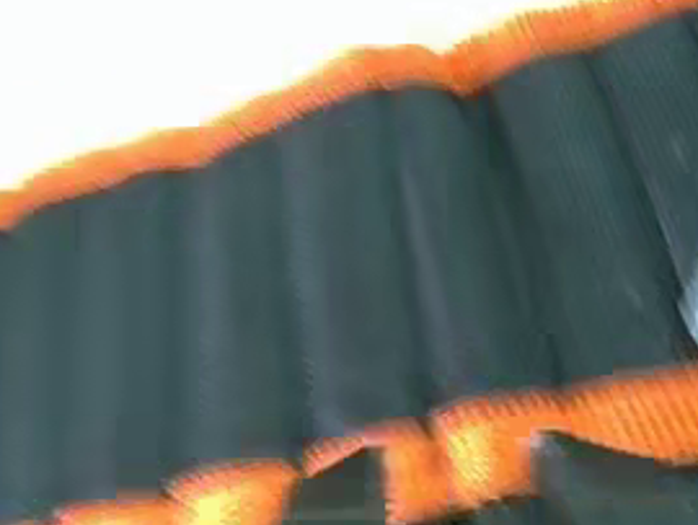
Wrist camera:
<question>what's the gap in depth from the spot at [668, 500] to the spot at [464, 371]
Report lengths in millimeters.</question>
<answer>Approximately 39 mm.</answer>
<question>How distant is the spot at [370, 135] from the spot at [464, 371]? Report lengths in millimeters.</question>
<answer>It's about 39 mm.</answer>
<question>How far does the spot at [500, 102] lie from the point of view of this shot? Report lengths in millimeters.</question>
<answer>It's 144 mm away.</answer>
<question>For the log: distance between the spot at [531, 428] and the spot at [169, 490]? Report lengths in millimeters.</question>
<answer>It comes to 43 mm.</answer>
